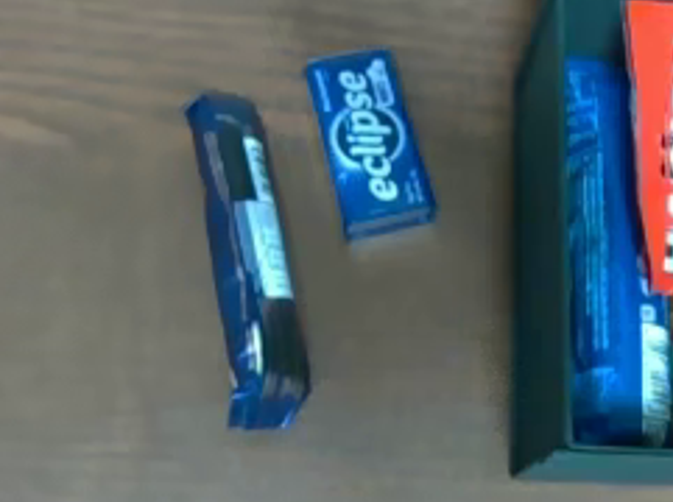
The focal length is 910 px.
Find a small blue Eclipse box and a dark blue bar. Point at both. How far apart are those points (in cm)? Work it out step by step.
Small blue Eclipse box: at (372, 146), depth ≈ 37.8 cm
Dark blue bar: at (249, 257), depth ≈ 35.0 cm
Gap across the image ≈ 6.5 cm
Depth gap = 37.8 - 35.0 = 2.8 cm
Distance = sqrt(gap across the image^2 + depth gap^2) = sqrt(6.5^2 + 2.8^2) = 7.1 cm
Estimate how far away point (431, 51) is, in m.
0.422
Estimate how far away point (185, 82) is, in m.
0.404
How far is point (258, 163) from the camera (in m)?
0.373
